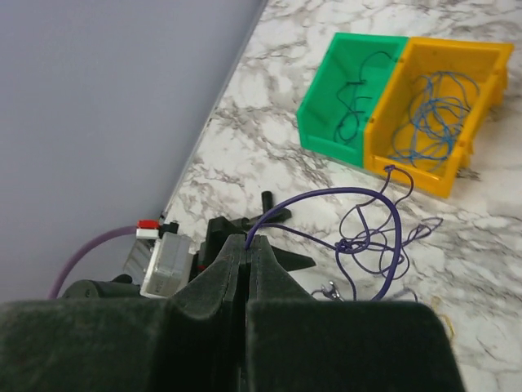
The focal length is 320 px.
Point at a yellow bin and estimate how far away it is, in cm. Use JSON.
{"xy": [483, 60], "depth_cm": 38.2}
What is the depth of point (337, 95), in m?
0.541
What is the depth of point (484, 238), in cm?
38.9
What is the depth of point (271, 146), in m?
0.625
